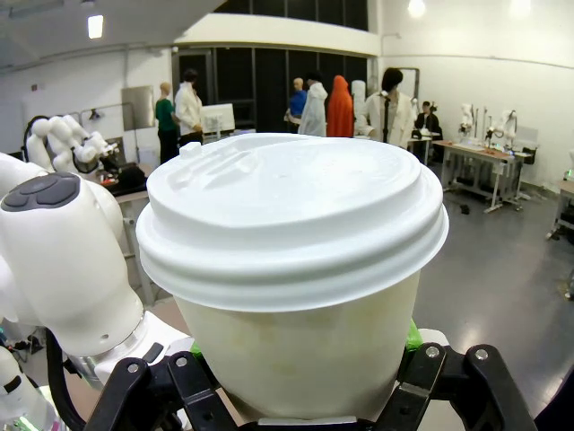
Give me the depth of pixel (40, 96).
4572 mm
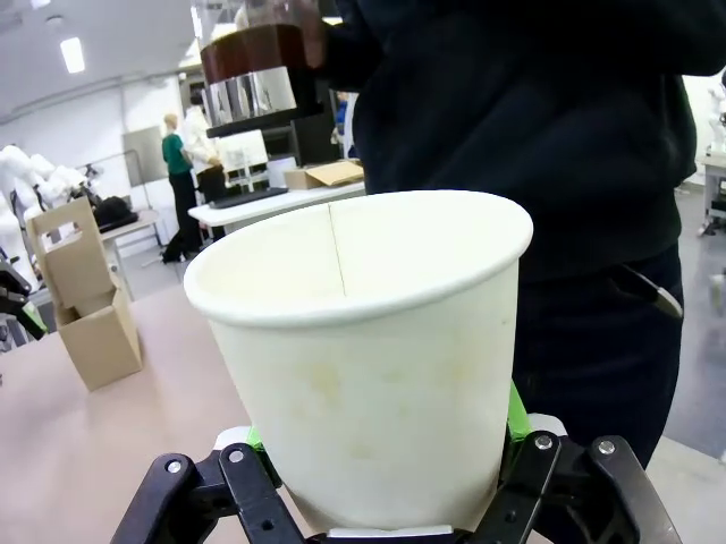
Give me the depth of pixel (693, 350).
1511 mm
